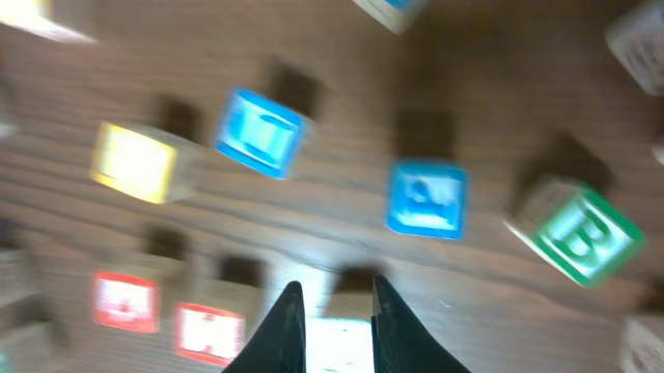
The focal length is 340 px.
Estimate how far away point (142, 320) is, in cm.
17.0
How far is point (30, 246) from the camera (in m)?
0.21
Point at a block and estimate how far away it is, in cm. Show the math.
Location: (568, 223)
Edge pixels: (549, 263), (602, 199)
Span in pixels = √((602 − 549)² + (263 − 199)²) = 83 px
Physical span ≈ 3.1 cm
Depth = focal length × physical span / span in pixels = 340 × 3.1 / 83 = 12.7 cm
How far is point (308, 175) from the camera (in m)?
0.18
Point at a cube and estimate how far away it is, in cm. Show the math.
Location: (261, 127)
Edge pixels: (246, 165), (274, 103)
Span in pixels = √((274 − 246)² + (165 − 103)²) = 68 px
Physical span ≈ 3.0 cm
Depth = focal length × physical span / span in pixels = 340 × 3.0 / 68 = 15.0 cm
